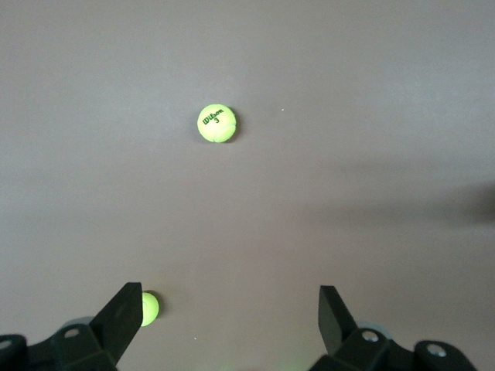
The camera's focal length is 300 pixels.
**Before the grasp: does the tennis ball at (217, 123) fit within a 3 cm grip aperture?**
No

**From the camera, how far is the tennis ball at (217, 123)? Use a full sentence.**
From where the picture was taken, the tennis ball at (217, 123) is about 0.52 m away.

